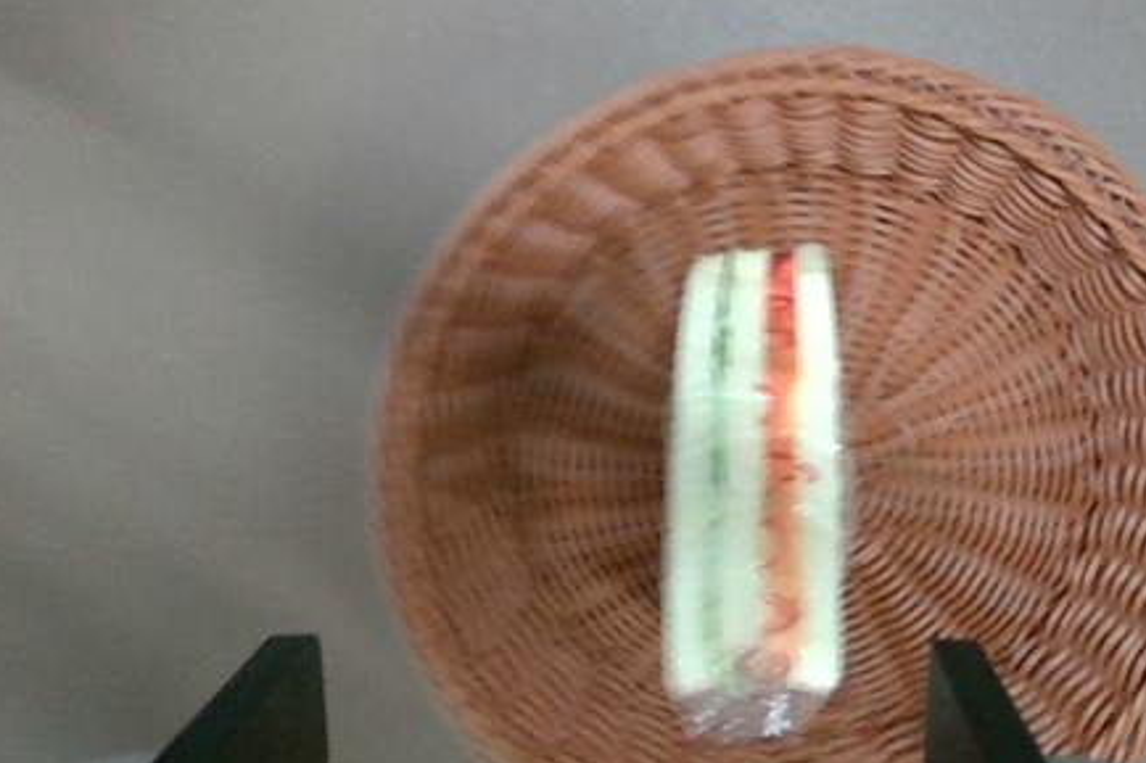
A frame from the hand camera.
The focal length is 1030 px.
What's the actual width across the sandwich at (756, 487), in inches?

roughly 2.1 in

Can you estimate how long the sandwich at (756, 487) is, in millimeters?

Approximately 154 mm.

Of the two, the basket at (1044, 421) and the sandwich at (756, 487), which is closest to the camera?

the sandwich

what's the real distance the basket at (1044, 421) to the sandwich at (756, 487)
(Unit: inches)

About 5.2 in.

